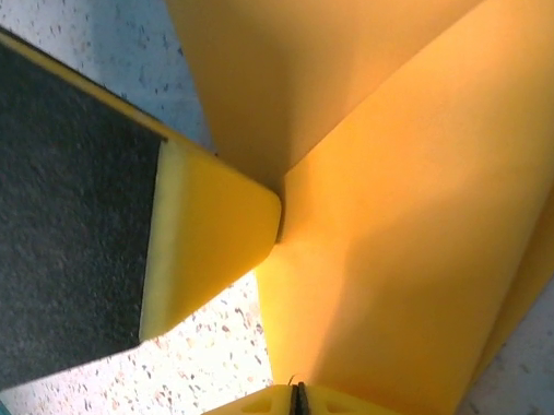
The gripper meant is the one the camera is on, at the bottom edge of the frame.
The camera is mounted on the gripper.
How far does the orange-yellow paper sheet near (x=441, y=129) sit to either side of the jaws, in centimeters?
Should be 2.3 centimeters right.

